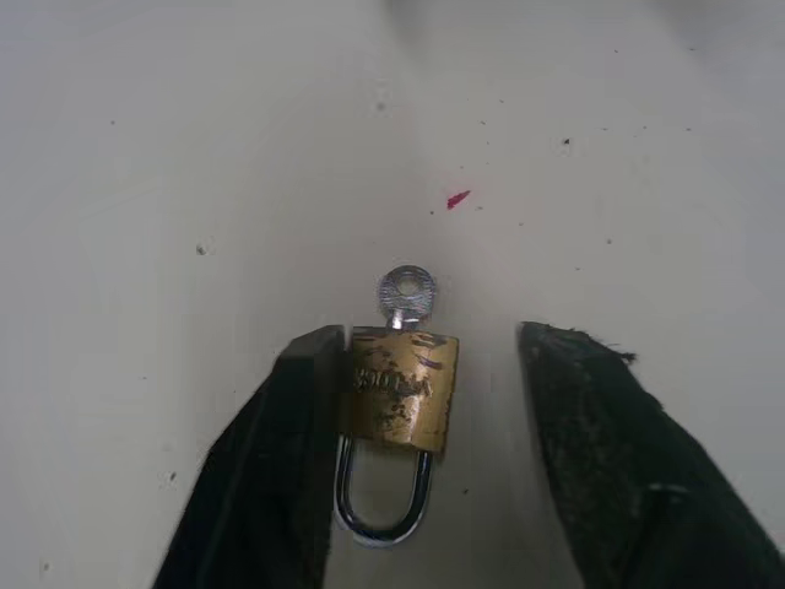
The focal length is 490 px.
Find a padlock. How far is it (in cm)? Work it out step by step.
Location: (405, 367)
Opposite edges: (382, 546), (414, 266)
Size in pixels = √((414 - 382)² + (546 - 266)²) = 282 px
Real size ≈ 5.8 cm
Distance = focal length · real size / size in pixels = 490 · 5.8 / 282 = 10.1 cm
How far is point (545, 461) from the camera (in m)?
0.092
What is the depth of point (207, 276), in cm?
12.1
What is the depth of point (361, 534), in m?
0.094
